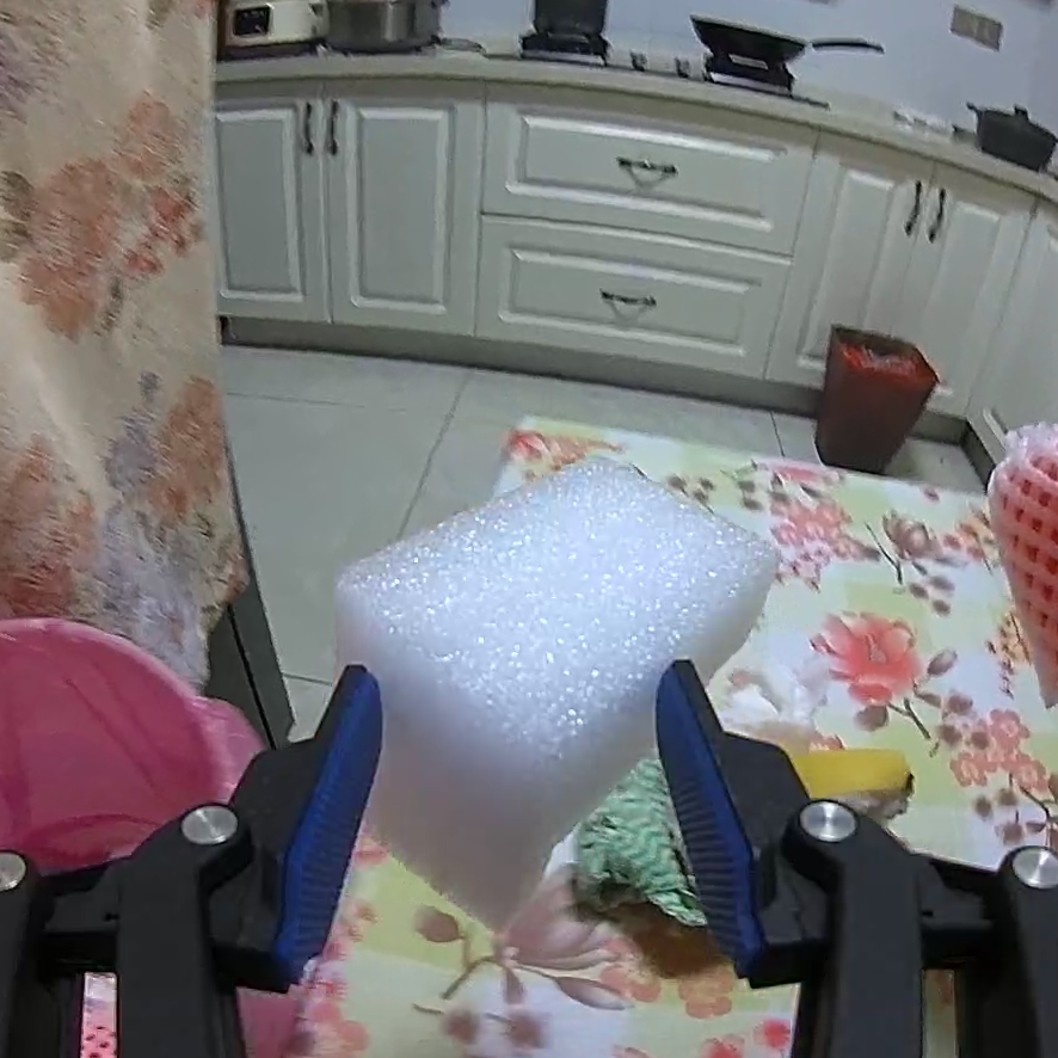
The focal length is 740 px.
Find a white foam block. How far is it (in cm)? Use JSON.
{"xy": [520, 632], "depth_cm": 11.9}
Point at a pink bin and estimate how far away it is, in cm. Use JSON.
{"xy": [48, 739], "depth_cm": 31.5}
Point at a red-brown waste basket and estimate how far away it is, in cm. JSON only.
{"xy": [878, 383], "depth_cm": 149.7}
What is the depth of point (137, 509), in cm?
49.5
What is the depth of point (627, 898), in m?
0.28
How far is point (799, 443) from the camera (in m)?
1.74
